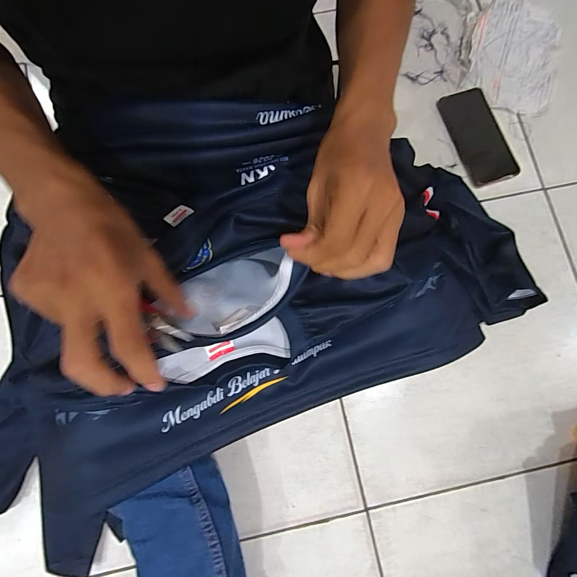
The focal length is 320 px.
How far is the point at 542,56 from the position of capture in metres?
0.527

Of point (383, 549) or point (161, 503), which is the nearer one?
point (161, 503)

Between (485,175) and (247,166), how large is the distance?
0.388 metres

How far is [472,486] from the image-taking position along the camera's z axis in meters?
0.446

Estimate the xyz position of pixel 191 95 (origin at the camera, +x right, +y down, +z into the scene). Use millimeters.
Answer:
(-105, -209, 350)

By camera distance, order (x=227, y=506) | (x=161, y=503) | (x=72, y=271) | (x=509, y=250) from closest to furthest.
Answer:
1. (x=72, y=271)
2. (x=161, y=503)
3. (x=227, y=506)
4. (x=509, y=250)

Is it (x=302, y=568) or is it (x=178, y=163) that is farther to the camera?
(x=302, y=568)

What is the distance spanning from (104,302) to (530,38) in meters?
0.740

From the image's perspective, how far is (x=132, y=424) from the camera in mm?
304

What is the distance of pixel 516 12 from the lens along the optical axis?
52.8 centimetres

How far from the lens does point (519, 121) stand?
529 mm

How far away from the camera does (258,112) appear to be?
343 mm

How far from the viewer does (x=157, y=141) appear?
0.349m

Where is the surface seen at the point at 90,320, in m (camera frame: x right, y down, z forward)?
(-0.131, 0.021, 0.214)

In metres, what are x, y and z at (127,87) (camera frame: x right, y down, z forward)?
(-0.171, -0.214, 0.342)

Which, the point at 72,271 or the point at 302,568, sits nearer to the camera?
the point at 72,271

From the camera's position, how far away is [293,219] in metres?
0.349

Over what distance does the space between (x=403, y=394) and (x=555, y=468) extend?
224mm

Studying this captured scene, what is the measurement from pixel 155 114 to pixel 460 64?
1.662ft

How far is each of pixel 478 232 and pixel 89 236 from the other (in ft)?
1.613

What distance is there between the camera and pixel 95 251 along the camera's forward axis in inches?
8.63

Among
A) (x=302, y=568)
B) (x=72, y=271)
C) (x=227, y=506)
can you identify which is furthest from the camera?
(x=302, y=568)

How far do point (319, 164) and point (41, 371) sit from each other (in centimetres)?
33.4
